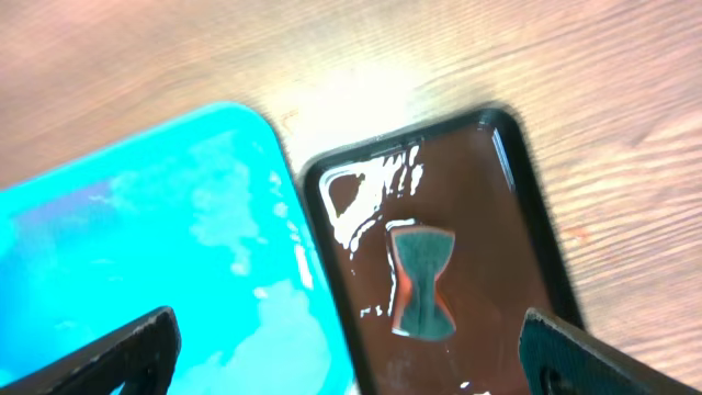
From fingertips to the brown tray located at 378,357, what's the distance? 25.5 centimetres
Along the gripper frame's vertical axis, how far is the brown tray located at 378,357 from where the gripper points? 19.6 centimetres down
